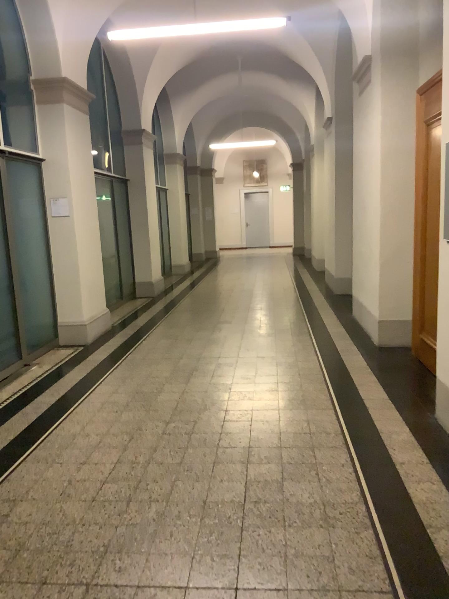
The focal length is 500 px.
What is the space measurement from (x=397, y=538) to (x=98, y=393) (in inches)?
107

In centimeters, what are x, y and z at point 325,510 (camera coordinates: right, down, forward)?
(50, 106, 244)

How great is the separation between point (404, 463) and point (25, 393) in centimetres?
307

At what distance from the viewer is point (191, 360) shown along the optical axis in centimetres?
497

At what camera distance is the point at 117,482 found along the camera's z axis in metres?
2.80

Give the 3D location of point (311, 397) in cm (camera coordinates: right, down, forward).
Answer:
(68, 82, 390)

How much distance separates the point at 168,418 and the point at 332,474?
1.33 metres

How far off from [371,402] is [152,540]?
2.06 meters

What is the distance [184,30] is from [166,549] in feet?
13.3

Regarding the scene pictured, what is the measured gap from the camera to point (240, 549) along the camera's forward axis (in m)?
2.19

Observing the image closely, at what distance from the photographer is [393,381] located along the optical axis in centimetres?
414

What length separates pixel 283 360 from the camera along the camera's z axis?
4.85 m

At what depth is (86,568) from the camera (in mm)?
2129

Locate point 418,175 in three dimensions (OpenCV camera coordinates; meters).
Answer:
(1.74, -1.05, 4.45)

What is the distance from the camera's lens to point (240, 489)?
2666 millimetres

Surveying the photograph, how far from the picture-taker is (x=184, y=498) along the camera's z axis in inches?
103

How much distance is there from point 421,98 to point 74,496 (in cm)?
412

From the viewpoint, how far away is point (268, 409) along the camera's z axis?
12.2 feet
